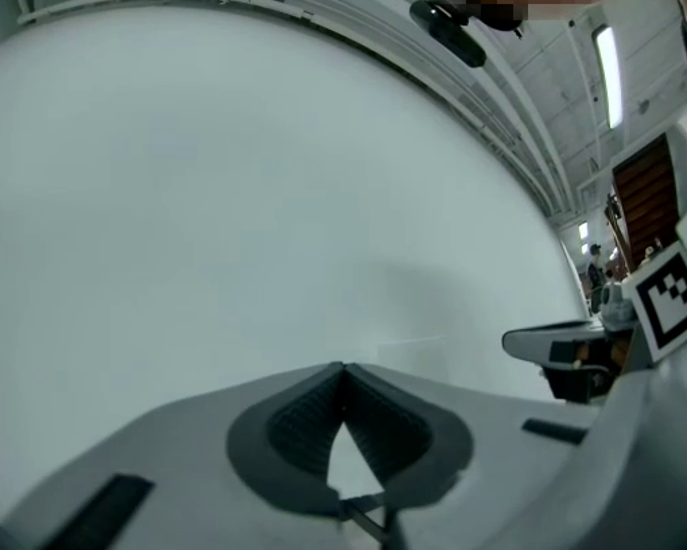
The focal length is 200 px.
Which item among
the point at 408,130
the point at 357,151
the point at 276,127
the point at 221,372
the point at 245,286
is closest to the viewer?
the point at 221,372

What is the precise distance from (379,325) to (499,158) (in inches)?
84.36

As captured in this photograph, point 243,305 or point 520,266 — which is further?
point 520,266

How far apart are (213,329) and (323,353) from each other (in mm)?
99

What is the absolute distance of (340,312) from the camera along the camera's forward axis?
20.8cm

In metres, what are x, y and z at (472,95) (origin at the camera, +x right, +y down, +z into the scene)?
(0.909, -1.264, 0.979)

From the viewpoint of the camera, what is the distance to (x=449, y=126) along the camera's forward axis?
83.9 centimetres

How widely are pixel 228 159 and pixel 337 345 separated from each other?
0.798 feet

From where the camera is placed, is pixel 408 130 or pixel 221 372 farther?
pixel 408 130

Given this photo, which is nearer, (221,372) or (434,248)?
(221,372)

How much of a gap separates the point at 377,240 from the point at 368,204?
0.200 ft

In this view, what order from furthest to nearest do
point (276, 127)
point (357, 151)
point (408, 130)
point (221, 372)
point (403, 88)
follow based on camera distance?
1. point (403, 88)
2. point (408, 130)
3. point (357, 151)
4. point (276, 127)
5. point (221, 372)

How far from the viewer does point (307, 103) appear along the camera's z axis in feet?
1.036

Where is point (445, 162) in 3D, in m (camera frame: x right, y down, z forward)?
(0.312, -0.344, 0.531)

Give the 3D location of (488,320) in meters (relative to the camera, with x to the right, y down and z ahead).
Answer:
(0.281, 0.091, 0.342)

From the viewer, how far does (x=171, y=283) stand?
14.2 cm

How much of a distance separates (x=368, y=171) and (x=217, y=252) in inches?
10.40

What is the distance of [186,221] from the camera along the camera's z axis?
0.162 metres

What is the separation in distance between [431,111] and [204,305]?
47.06 inches

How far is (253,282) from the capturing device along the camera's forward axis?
0.177 metres

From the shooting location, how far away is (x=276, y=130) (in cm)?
25.3

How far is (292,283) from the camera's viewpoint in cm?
19.5

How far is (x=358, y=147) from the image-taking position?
1.085 ft
